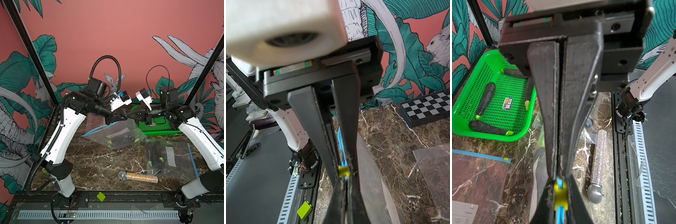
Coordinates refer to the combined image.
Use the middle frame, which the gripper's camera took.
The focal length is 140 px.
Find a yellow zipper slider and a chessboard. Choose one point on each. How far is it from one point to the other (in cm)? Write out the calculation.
Yellow zipper slider: at (343, 171), depth ~ 9.5 cm
Chessboard: at (434, 103), depth ~ 61.1 cm
Gap in the image plane ~ 39.5 cm
Depth gap = 61.1 - 9.5 = 51.6 cm
Distance = sqrt(gap in the image plane**2 + depth gap**2) = sqrt(39.5**2 + 51.6**2) = 65.0 cm
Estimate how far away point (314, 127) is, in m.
0.101
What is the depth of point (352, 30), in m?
0.598
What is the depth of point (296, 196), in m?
0.521
